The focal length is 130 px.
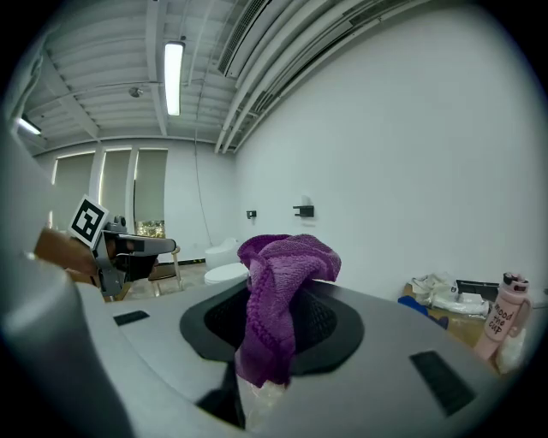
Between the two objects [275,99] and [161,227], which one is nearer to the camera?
[275,99]

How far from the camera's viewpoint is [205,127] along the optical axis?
2248 mm

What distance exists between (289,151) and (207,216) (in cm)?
224.4

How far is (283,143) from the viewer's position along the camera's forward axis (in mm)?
1368

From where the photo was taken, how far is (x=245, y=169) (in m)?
2.398

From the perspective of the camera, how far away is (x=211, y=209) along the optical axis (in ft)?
8.943

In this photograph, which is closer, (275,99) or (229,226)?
(275,99)

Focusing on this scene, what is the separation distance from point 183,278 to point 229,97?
3109 mm

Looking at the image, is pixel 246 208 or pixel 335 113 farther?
pixel 246 208

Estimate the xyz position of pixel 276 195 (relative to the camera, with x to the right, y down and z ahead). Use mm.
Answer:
(37, -248, 1543)

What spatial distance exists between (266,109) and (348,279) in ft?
7.016

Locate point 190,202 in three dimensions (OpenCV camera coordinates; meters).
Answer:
(-1.775, -0.297, 2.514)

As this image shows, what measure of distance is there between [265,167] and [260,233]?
0.959m

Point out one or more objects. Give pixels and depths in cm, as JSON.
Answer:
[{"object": "purple cloth", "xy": [278, 282], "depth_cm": 8.9}]

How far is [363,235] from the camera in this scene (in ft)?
2.363

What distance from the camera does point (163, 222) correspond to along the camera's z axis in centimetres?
223.3

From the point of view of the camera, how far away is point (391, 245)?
0.570m

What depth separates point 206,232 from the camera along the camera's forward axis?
8.770ft
